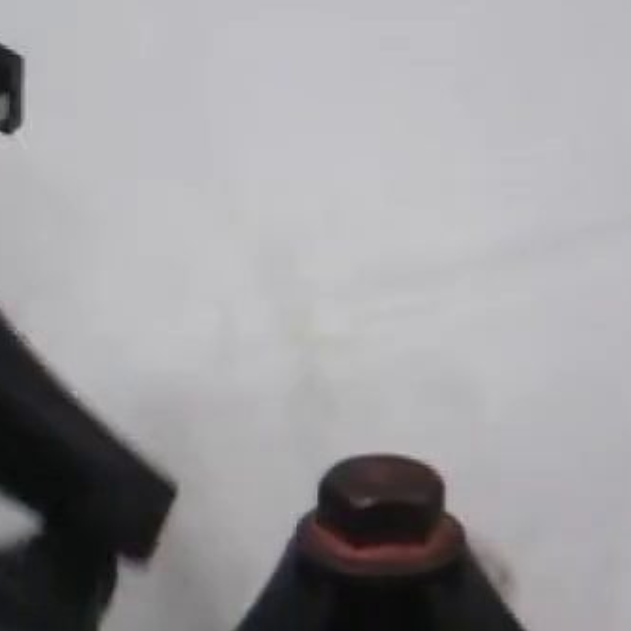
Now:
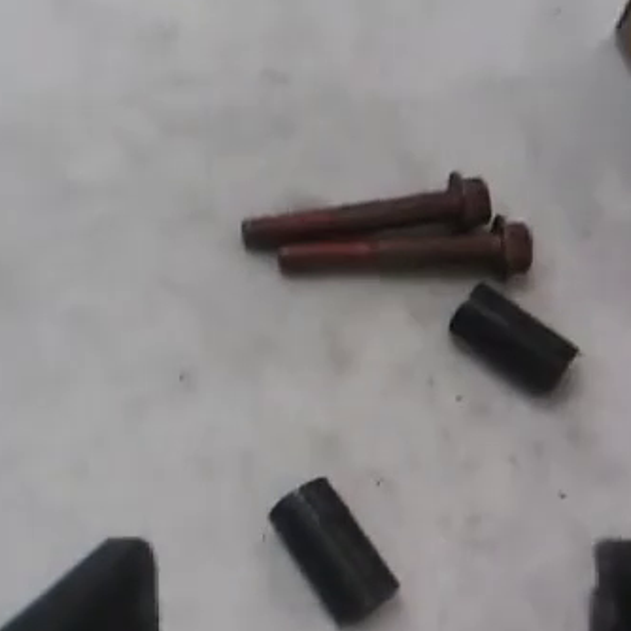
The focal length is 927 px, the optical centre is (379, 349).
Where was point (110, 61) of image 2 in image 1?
[182, 604]
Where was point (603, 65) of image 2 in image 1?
out of view
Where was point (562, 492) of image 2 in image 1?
out of view
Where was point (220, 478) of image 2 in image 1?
out of view
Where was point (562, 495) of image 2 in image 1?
out of view
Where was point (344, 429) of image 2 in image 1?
out of view
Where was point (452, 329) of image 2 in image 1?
out of view
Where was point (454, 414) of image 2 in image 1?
out of view
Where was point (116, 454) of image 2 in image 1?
out of view
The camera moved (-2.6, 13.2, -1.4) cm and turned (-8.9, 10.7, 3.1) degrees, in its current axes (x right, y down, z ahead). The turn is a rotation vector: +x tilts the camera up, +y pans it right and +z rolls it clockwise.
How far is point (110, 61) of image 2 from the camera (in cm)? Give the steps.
Match in image 1: (182, 604)
Lens distortion: small
Without the rotation = (182, 604) rotated by (8.9, -10.7, -3.1) degrees = (12, 479)
Shift in y = 479 - 61 = 418 px
Pixels from centre = 479 - 349 = 130 px
Depth = (focal length * move down - pixels from centre * move ahead) / shift = (927 * 13.2 - 130 * (-1.4)) / 418 = (12236.4 - (-182)) / 418 = 12418.4 / 418 = 29.7 cm
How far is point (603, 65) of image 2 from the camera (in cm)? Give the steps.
Match in image 1: out of view, so can't triangulate
Depth by eye ≈ 32.6 cm
